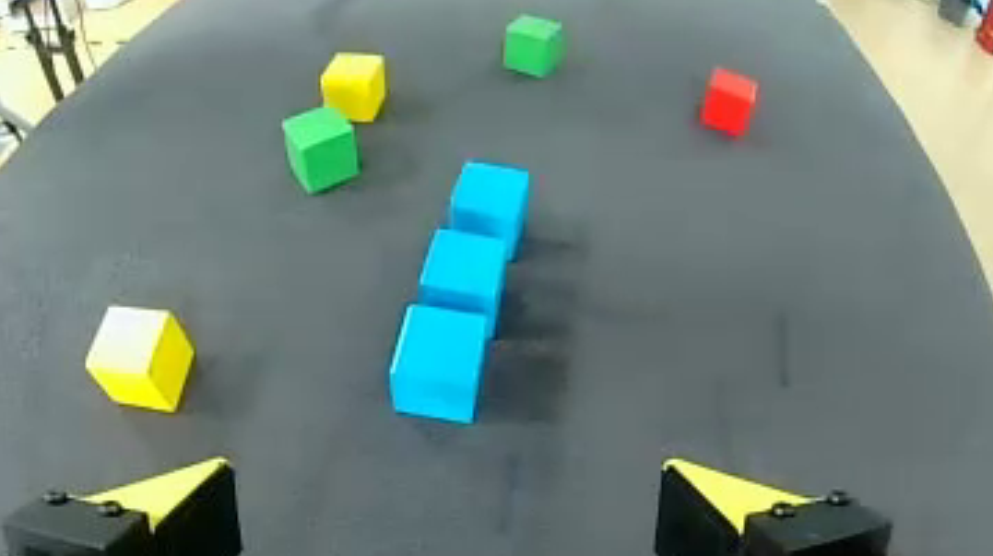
1. how wide would u say the light blue cube at column 441, row 347 is
(in centimetres)
3.0 centimetres.
